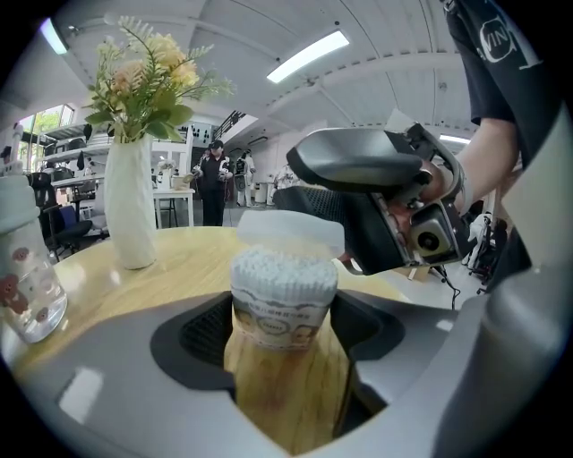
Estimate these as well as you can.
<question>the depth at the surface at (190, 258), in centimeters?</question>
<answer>Estimated at 20.3 centimeters.</answer>
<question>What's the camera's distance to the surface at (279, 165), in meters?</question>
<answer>Roughly 4.496 meters from the viewpoint.</answer>
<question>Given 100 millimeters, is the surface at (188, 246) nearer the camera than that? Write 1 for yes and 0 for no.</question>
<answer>0</answer>
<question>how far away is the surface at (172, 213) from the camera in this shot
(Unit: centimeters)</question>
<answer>The surface at (172, 213) sits about 208.2 centimeters away.</answer>
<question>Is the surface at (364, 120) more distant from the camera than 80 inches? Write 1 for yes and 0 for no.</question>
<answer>1</answer>
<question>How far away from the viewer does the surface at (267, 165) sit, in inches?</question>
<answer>The camera is 197.0 inches from the surface at (267, 165).</answer>
